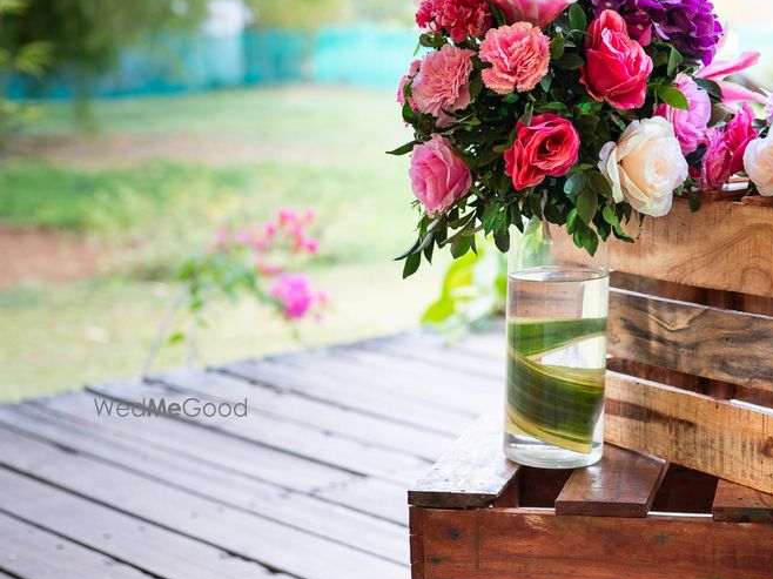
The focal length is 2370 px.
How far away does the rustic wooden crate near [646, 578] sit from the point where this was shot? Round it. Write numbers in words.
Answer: two hundred nine centimetres
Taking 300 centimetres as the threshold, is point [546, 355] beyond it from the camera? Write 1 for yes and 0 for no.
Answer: 0
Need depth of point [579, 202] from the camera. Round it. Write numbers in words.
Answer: two hundred two centimetres
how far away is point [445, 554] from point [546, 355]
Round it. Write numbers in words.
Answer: twenty centimetres
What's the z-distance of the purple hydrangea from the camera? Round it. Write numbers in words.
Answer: two hundred three centimetres
